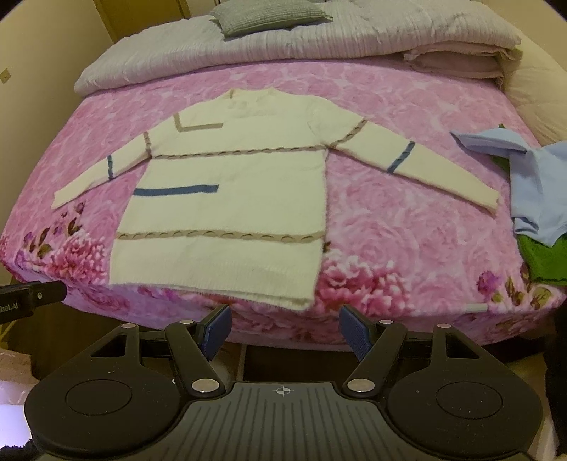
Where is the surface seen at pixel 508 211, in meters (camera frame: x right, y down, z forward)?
(0.521, -0.086, 0.446)

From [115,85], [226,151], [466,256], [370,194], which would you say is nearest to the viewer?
[466,256]

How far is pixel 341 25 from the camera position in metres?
0.69

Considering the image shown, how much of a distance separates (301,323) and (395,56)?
0.99 m

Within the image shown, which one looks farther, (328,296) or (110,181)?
(110,181)

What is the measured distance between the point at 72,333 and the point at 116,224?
1.12m

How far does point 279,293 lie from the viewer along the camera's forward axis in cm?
43.5

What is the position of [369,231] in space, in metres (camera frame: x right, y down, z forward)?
(0.159, -0.031, 0.472)

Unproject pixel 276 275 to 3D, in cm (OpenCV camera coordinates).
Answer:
(-1.1, 4.5, 44.7)

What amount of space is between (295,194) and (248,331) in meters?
0.31

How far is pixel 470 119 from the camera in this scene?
0.59 meters

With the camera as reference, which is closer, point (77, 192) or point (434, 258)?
point (434, 258)

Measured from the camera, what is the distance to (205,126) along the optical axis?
660 mm

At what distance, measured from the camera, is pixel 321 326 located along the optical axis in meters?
0.48

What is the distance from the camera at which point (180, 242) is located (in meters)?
0.49

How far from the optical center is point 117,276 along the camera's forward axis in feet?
1.57

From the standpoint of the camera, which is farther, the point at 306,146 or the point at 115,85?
the point at 115,85

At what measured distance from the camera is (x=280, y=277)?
0.45 metres

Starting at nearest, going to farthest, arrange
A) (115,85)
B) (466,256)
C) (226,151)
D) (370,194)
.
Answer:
(466,256), (370,194), (226,151), (115,85)

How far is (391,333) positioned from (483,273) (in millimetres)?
470

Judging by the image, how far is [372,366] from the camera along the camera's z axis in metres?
0.07

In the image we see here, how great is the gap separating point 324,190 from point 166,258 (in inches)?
13.28

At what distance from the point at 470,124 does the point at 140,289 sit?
0.97m
